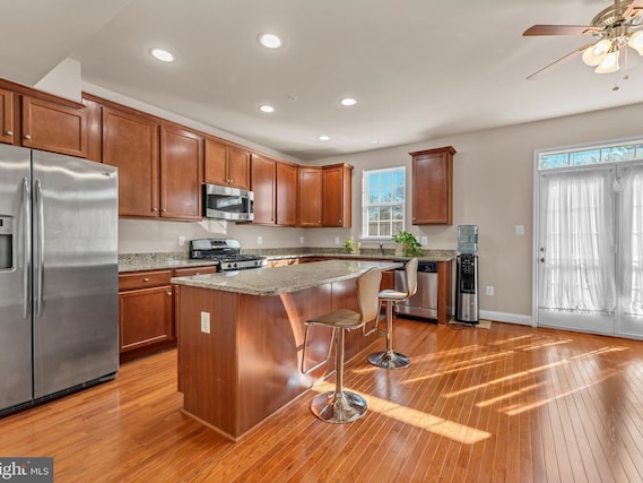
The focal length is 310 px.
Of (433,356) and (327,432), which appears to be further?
(433,356)

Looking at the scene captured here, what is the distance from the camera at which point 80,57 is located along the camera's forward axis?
268 centimetres

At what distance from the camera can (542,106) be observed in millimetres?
3530

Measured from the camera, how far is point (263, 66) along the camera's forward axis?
9.18ft

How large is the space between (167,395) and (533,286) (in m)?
4.34

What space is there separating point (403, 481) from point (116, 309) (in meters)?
2.49

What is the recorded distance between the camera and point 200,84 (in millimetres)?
3147

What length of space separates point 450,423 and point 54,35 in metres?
3.45

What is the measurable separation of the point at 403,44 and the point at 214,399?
9.42 ft

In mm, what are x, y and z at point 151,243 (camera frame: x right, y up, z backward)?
(-1969, -27, -3755)

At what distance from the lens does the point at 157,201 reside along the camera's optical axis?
3.46m

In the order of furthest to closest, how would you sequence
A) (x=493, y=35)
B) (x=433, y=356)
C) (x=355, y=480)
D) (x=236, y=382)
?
(x=433, y=356) → (x=493, y=35) → (x=236, y=382) → (x=355, y=480)

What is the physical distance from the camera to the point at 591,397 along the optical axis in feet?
7.21

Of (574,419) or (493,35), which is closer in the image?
(574,419)

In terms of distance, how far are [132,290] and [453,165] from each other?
4383 mm

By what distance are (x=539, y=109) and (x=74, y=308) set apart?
505 centimetres

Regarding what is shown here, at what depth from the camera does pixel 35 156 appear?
2260 mm

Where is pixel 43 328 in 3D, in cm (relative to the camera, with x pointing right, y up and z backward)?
(-194, -61, -230)

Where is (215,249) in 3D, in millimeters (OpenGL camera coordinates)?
(-1428, -108, -4313)

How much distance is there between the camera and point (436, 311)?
4236 mm

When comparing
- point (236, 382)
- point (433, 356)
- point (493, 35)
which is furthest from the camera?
point (433, 356)

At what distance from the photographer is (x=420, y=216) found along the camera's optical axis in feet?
15.5

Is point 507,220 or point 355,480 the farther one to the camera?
point 507,220
